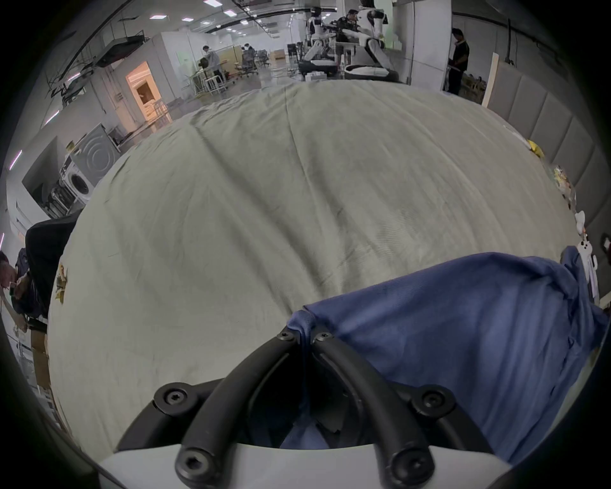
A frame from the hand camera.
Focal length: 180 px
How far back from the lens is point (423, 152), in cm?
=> Roughly 19.4 centimeters.
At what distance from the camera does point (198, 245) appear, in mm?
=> Roughly 151 millimeters.
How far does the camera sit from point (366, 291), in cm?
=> Roughly 11.3 centimeters.
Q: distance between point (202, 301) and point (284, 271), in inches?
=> Roughly 2.8 inches.
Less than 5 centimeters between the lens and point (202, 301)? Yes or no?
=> No.
